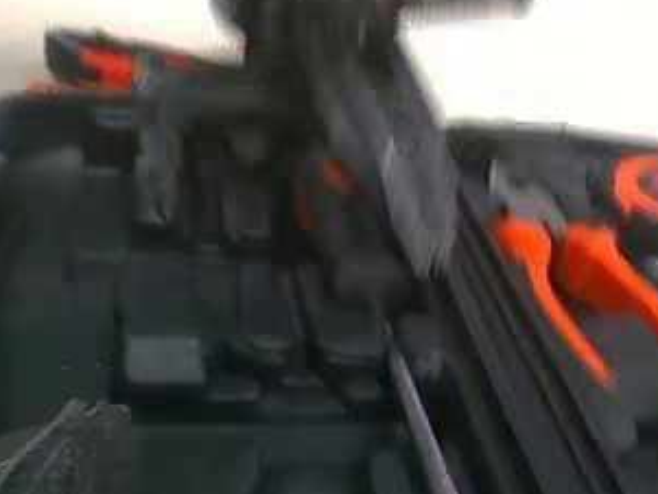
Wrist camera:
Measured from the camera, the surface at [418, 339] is 21 cm away.
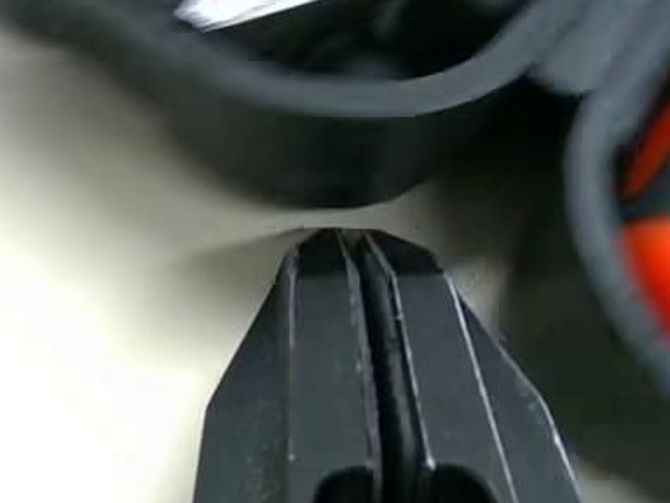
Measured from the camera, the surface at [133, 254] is 10 cm away.
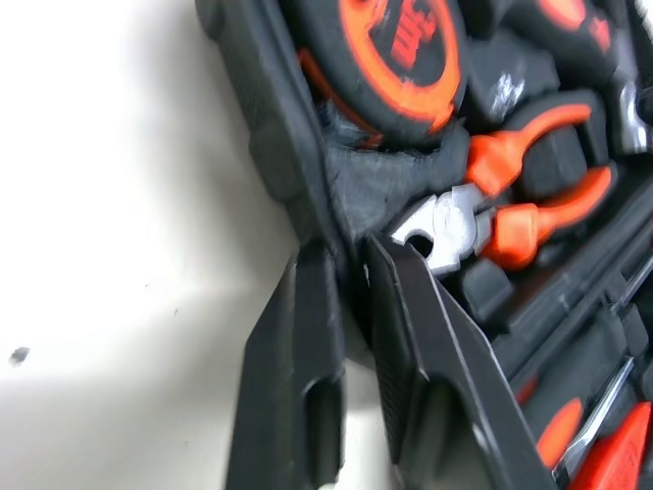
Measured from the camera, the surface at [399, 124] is 10 cm away.
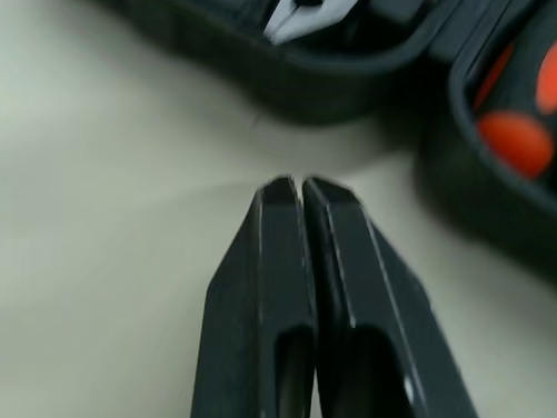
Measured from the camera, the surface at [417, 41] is 13 cm away.
